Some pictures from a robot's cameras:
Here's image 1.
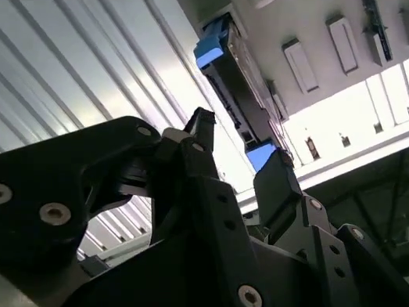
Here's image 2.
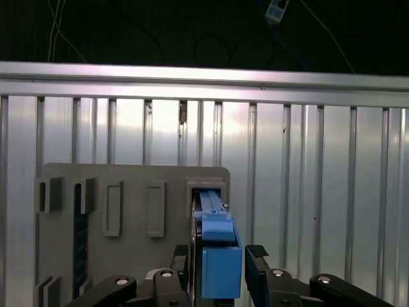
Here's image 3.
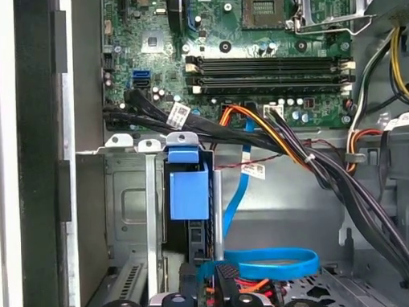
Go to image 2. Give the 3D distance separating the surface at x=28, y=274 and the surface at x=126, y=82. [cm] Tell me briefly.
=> Around 24.5 centimetres.
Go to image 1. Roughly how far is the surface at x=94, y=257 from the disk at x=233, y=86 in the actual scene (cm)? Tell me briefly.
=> Just about 42.5 centimetres.
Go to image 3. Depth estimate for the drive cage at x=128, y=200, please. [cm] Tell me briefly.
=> Looks like 32.5 centimetres.
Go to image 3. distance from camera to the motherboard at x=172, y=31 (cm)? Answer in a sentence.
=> The camera is 30.3 centimetres from the motherboard at x=172, y=31.
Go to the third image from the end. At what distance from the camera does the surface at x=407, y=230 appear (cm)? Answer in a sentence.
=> It's roughly 142.8 centimetres from the lens.
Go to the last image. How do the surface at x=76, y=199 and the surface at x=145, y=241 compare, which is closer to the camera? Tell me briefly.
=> The surface at x=76, y=199, by the look of it.
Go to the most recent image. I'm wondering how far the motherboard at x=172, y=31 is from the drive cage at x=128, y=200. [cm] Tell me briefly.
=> Estimated: 17.3 centimetres.
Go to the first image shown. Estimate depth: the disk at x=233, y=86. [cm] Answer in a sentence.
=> The camera is 19.3 centimetres from the disk at x=233, y=86.
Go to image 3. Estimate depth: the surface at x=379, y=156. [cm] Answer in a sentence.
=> That's 27.1 centimetres.
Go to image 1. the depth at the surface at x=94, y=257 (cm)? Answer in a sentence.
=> It's roughly 50.6 centimetres from the lens.
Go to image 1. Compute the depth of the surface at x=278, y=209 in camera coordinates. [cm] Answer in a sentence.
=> I'd estimate 12.3 centimetres.
